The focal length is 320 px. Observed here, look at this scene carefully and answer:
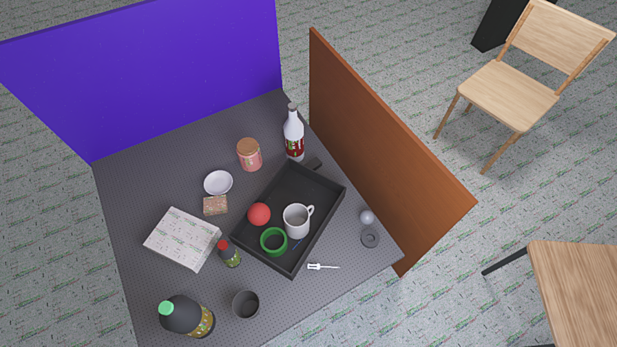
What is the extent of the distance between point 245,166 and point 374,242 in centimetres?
57.7

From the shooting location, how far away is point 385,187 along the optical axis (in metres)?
1.429

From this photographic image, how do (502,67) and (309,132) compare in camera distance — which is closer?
(309,132)

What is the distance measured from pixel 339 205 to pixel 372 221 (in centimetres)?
14.3

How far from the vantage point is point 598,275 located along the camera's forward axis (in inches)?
51.21

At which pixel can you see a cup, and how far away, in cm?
[246, 304], 104.6 cm

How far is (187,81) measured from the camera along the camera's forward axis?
128.1cm

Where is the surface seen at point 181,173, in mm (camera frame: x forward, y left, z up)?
(1312, 520, -1)

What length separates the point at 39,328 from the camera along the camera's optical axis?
5.287ft

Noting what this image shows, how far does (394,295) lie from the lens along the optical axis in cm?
169.5

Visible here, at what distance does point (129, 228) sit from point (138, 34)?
0.682 meters

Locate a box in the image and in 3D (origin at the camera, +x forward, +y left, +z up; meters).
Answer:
(183, 239), at (1.108, 0.432, -0.227)

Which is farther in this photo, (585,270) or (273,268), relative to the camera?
(585,270)

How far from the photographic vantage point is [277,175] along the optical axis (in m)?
1.231

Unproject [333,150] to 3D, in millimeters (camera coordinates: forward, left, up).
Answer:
(1789, -140, 129)

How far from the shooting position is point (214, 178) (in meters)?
1.294

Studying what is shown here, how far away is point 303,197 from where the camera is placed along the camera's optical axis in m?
1.252

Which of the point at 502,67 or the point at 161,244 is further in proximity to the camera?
the point at 502,67

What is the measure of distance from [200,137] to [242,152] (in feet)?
1.015

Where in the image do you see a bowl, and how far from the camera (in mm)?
[217, 182], 1285 mm
